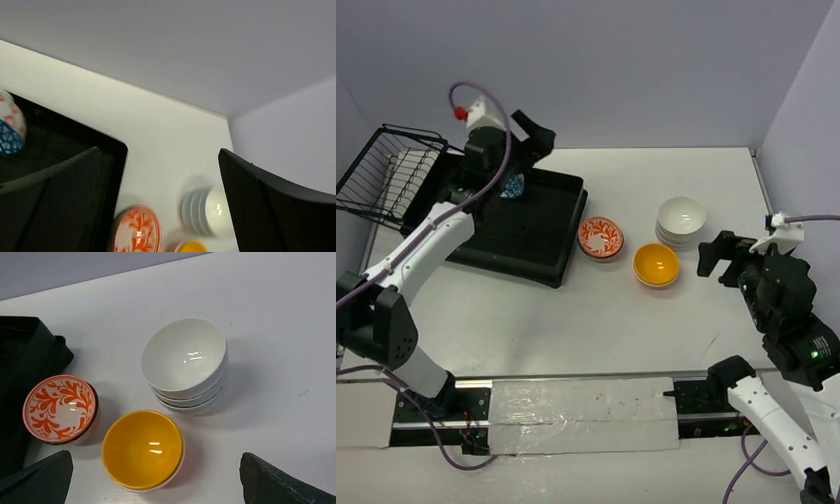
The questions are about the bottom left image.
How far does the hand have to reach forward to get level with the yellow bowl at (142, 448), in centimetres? 16.8 centimetres ahead.
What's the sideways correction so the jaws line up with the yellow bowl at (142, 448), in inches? Estimate: 1.1 inches left.
